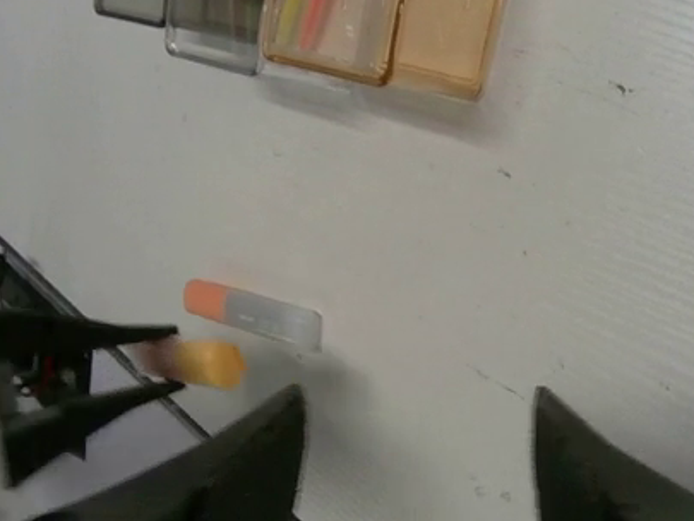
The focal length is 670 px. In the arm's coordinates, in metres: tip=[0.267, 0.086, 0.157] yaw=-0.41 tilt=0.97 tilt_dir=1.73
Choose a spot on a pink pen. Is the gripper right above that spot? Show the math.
Pink pen: at (311, 36)
Where the gripper would land: (662, 336)
Gap right in the image: about -0.201 m
Gap up in the image: about 0.148 m
Image right, in the arm's axes = (cos(yaw), sin(yaw)) = (cos(-0.41), sin(-0.41)) = (0.917, -0.399)
Image up, in the arm's axes = (-sin(yaw), cos(yaw)) = (0.399, 0.917)
Move = gap right * image right + gap up * image up = -0.201 * (0.917, -0.399) + 0.148 * (0.399, 0.917) = (-0.125, 0.216) m
New position = tip + move = (0.267, 0.086) + (-0.125, 0.216) = (0.142, 0.302) m
Length of the move = sqrt((-0.125)^2 + 0.216^2) = 0.250 m
Lined up (within 0.02 m)? 0.250 >= 0.02, so no
